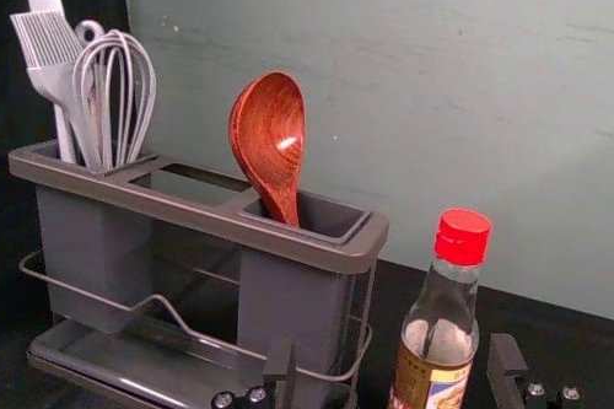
1. Determine the length of the spoon bowl. Report lengths in meters. Round it. Answer in a sentence.
I'd guess 0.07 metres.
